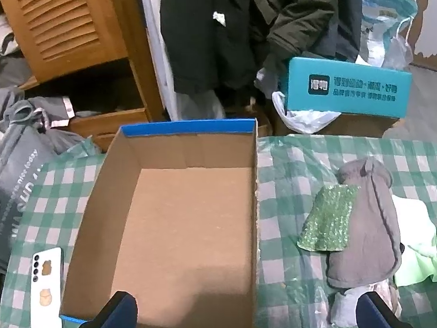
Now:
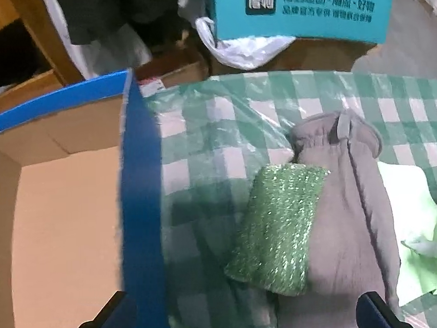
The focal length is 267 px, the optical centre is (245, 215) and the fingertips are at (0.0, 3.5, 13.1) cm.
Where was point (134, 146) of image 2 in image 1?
[255, 167]
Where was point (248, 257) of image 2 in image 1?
[312, 234]
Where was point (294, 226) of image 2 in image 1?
[341, 214]
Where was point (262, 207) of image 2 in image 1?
[322, 207]
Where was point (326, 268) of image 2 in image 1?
[358, 239]
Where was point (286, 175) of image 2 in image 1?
[336, 190]
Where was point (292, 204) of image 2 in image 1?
[340, 203]
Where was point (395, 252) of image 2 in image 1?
[398, 234]
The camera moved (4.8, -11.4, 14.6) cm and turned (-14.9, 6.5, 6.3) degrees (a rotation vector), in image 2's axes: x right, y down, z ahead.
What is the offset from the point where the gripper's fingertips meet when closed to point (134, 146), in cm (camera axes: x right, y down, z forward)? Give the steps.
Same point in image 1: (255, 167)
Lens distortion: too large to triangulate
Depth ≈ 18.6 cm
Right of the camera ≈ -8.4 cm
Down from the camera ≈ -5.3 cm
From the fingertips = (right, down, depth) - fingertips = (-8.4, -5.3, 18.6) - (0.0, 3.5, 13.1) = (-8.4, -8.8, 5.5) cm
Between the fingers? no
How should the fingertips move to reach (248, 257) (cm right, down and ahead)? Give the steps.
Same point in image 1: (312, 234)
Lens distortion: small
Corrected for the turn = (312, 234) rotated by (14.9, -6.5, -6.3) degrees = (279, 158)
Parallax in y = 158 - 257 = -99 px
Pixels from centre = 158 - 215 = -57 px
Depth = (focal length * move down - pixels from centre * move ahead) / parallax = (267 * (-11.4) - (-57) * 14.6) / (-99) = (-3043.8 - (-832.2)) / (-99) = -2211.6 / (-99) = 22.3 cm
Right of the camera = (x - centre x) * depth / focal length = (248 - 245) * 22.3 / 267 = 0.3 cm
Down from the camera = (y - centre y) * depth / focal length = (257 - 215) * 22.3 / 267 = 3.5 cm
From the fingertips = (right, down, depth) - fingertips = (0.3, 3.5, 22.3) - (0.0, 3.5, 13.1) = (0.3, 0.0, 9.2) cm
Between the fingers? no
